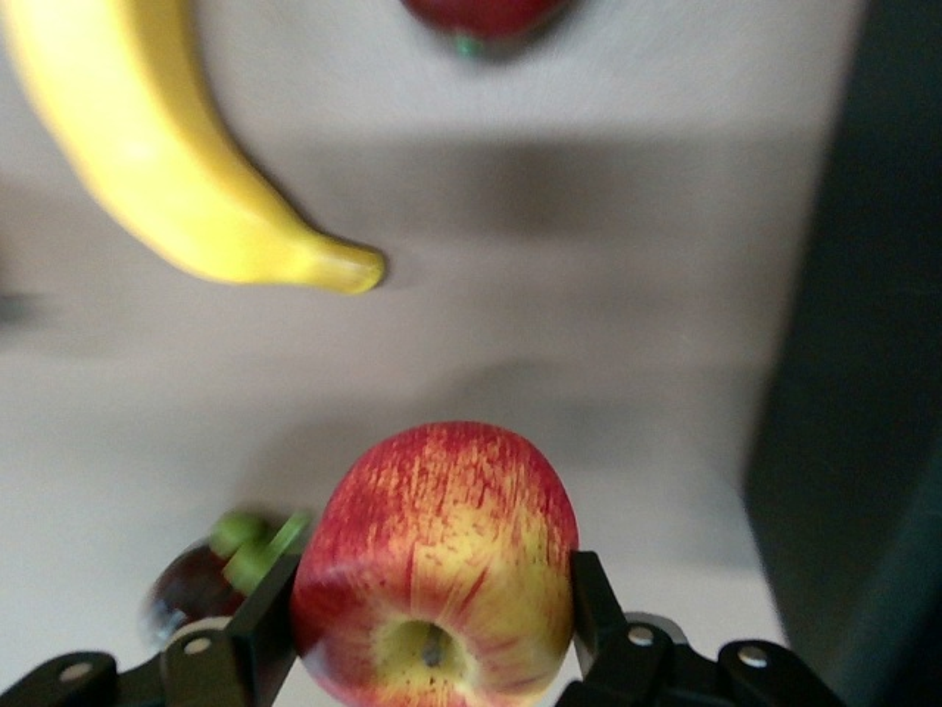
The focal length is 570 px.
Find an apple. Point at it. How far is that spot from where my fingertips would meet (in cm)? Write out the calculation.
Where the fingertips would meet: at (439, 575), depth ≈ 16.4 cm
Apple: at (433, 595), depth ≈ 11.7 cm
Ahead = object depth − fingertip depth = 11.7 − 16.4 = -4.7 cm
Right of the fingertips ≈ 0.2 cm
Down from the fingertips ≈ -1.4 cm
Total distance = √(ahead² + right² + down²) = √((-4.7)² + 0.2² + (-1.4)²) = 4.9 cm
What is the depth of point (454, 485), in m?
0.13
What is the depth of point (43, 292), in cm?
23.0
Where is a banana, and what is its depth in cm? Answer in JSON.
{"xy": [109, 72], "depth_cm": 15.2}
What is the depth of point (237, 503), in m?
0.28
